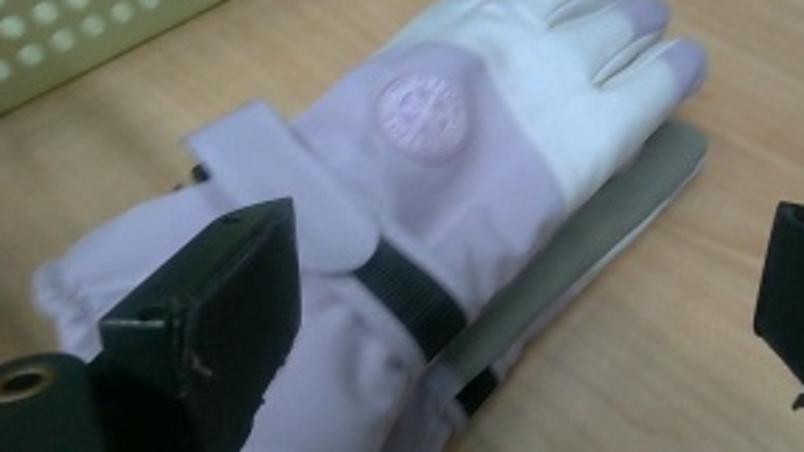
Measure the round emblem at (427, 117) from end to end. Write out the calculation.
Actual size ≈ 2.6 cm
Edges: (378, 117), (464, 117)
Apparent size = 464 − 378 = 86 px
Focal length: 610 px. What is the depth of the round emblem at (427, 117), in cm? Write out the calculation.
Depth = focal length × actual size ÷ apparent size = 610 × 2.6 ÷ 86 = 18.4 cm
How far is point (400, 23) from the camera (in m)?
0.328
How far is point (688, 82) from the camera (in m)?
0.227
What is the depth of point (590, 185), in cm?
19.1
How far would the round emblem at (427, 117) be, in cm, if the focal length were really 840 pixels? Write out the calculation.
Depth = focal length × actual size ÷ apparent size = 840 × 2.6 ÷ 86 = 25.4 cm
